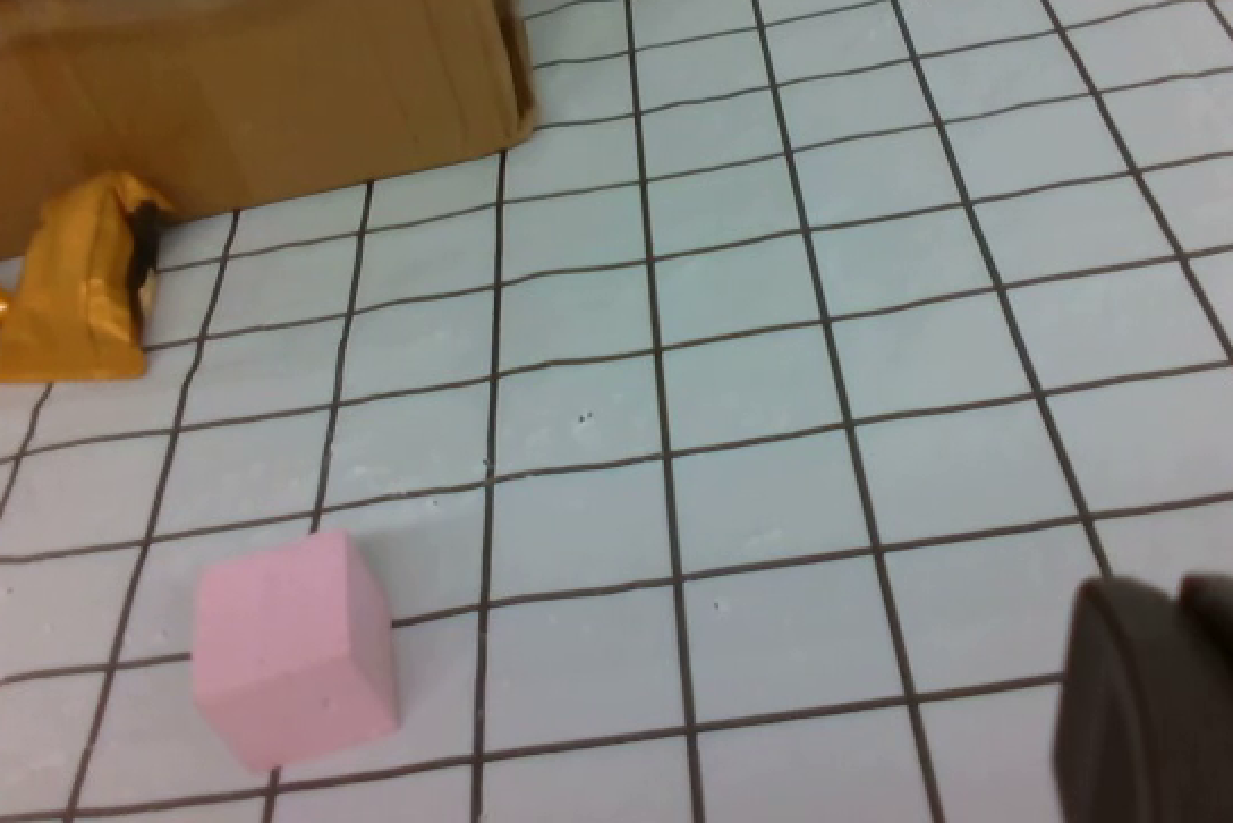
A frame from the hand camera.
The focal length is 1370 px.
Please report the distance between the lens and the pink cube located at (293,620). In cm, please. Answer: 32.6 centimetres
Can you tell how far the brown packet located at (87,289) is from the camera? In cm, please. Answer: 43.1 centimetres
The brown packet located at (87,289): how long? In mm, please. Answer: 66 millimetres
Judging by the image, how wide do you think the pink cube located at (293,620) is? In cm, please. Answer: 5.0 centimetres
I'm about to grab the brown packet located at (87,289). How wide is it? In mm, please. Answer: 43 millimetres
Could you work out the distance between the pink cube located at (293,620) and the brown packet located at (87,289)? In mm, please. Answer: 159 millimetres
